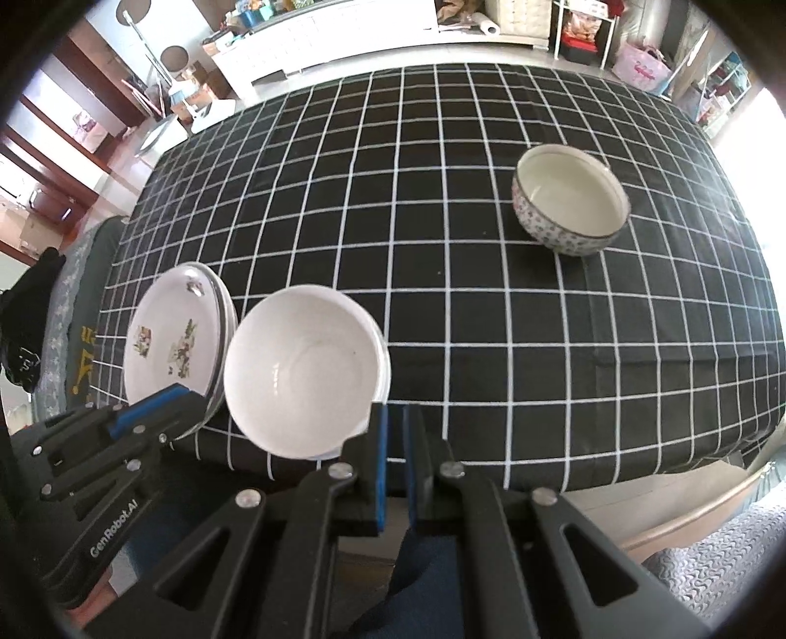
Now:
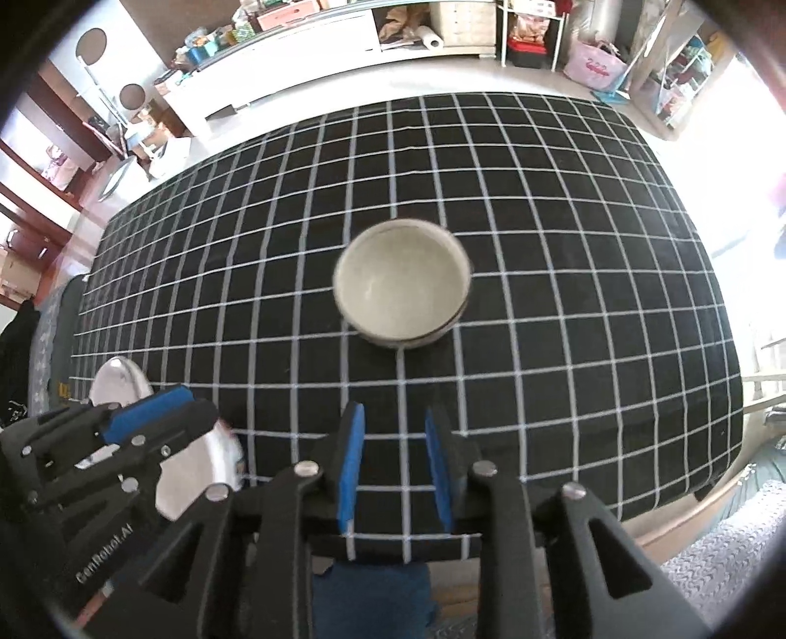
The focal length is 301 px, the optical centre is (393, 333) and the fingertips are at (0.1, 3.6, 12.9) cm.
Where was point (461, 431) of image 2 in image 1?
[613, 343]
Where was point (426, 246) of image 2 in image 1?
[583, 172]
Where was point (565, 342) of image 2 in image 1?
[675, 278]
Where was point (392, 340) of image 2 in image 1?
[582, 237]
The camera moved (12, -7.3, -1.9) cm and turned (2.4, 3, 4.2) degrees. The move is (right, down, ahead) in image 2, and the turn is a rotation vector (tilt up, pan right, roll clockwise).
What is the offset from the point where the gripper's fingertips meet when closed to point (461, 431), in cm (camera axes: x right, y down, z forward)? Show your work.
Match in image 1: (613, 343)
Lens distortion: too large to triangulate
Depth ~ 24.4 cm
Right of the camera ~ 5.8 cm
Down from the camera ~ 8.4 cm
From the fingertips = (right, down, depth) - fingertips = (5.8, 8.4, 24.4) - (0.1, 3.6, 12.9) = (5.7, 4.8, 11.5) cm
Between the fingers? no
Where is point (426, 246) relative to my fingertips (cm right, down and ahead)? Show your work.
Match in image 1: (583, 172)
Lens distortion: too large to triangulate
Depth ~ 24.3 cm
Right of the camera ~ 2.7 cm
Down from the camera ~ -7.3 cm
From the fingertips = (right, down, depth) - fingertips = (2.7, -7.3, 24.3) - (0.1, 3.6, 12.9) = (2.6, -10.9, 11.4) cm
Between the fingers? no
